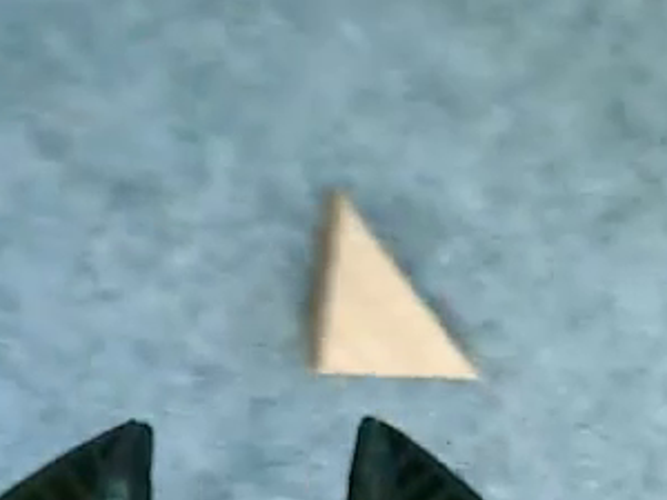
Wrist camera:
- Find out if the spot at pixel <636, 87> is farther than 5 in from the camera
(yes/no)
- yes
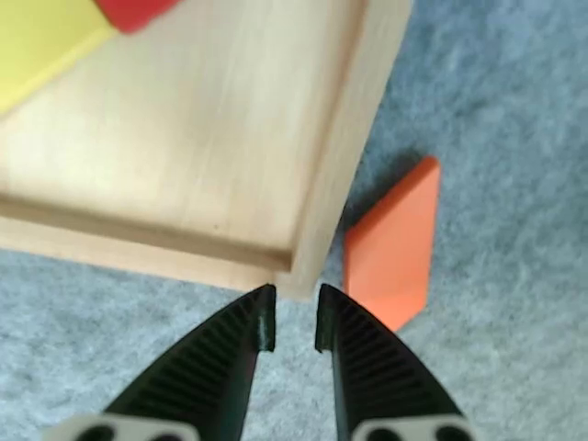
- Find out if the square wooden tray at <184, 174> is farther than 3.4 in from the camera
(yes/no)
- yes
